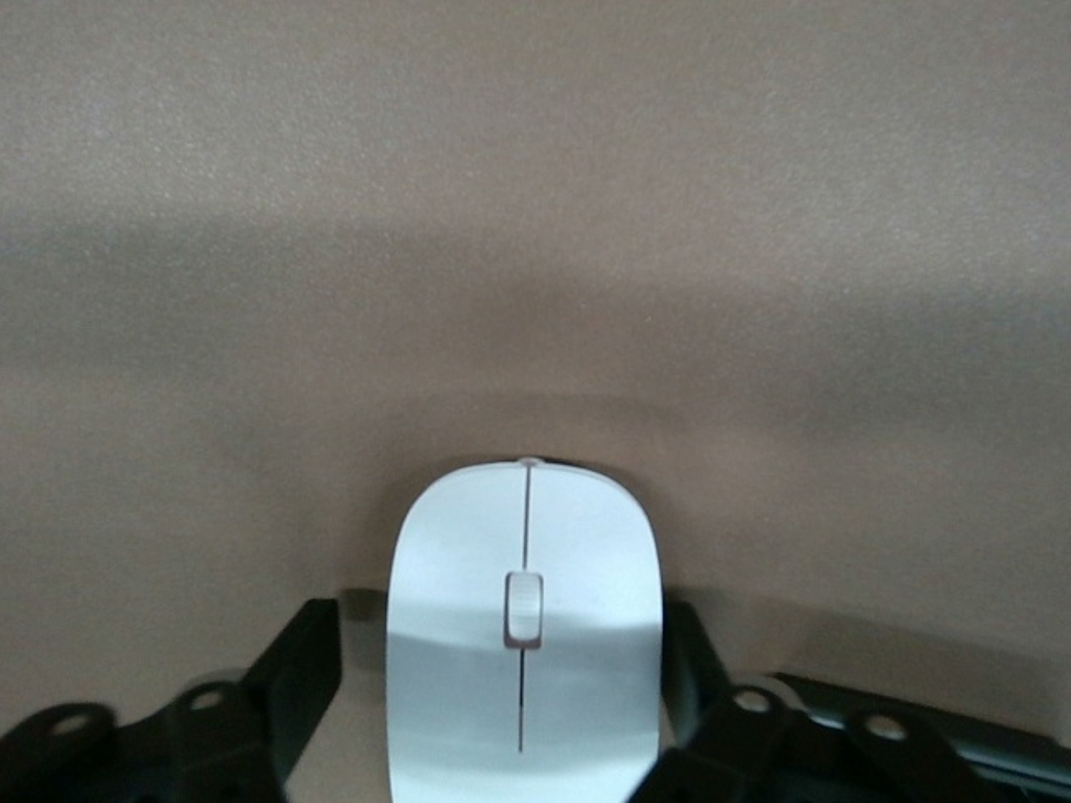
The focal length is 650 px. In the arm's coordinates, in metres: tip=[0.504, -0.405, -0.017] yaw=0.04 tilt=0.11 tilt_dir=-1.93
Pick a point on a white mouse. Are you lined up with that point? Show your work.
White mouse: pixel (524, 629)
Spot straight below the gripper: (500, 653)
Gap right in the image ≈ 0.009 m
Gap up in the image ≈ 0.025 m
Image right, in the arm's axes = (cos(yaw), sin(yaw)) = (cos(0.04), sin(0.04)) = (0.999, 0.040)
Image up, in the arm's axes = (-sin(yaw), cos(yaw)) = (-0.040, 0.999)
Move = gap right × image right + gap up × image up = 0.009 × (0.999, 0.040) + 0.025 × (-0.040, 0.999) = (0.008, 0.025) m
New position = tip + move = (0.504, -0.405) + (0.008, 0.025) = (0.512, -0.380) m
Distance to move = √(0.008² + 0.025²) = 0.026 m
Lined up (within 0.02 m)? 0.026 ≥ 0.02, so no
